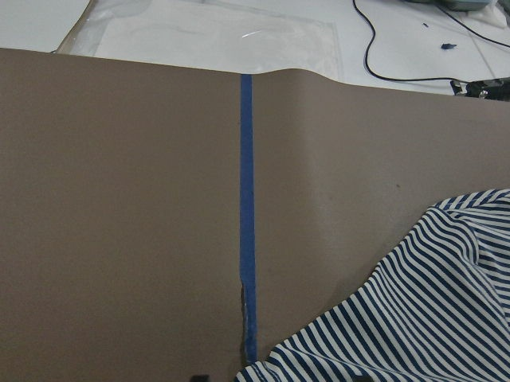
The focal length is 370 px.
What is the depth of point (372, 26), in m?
0.513
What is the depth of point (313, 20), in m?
0.515
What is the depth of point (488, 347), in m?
0.187
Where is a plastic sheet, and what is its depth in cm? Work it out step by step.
Position in the image: (215, 35)
Endpoints: (83, 20), (338, 48)
Size in the image = sqrt((338 - 83)**2 + (48 - 20)**2) = 257 px
Actual size ~ 33.8 cm
Depth = focal length * actual size / size in the image = 370 * 33.8 / 257 = 48.7 cm
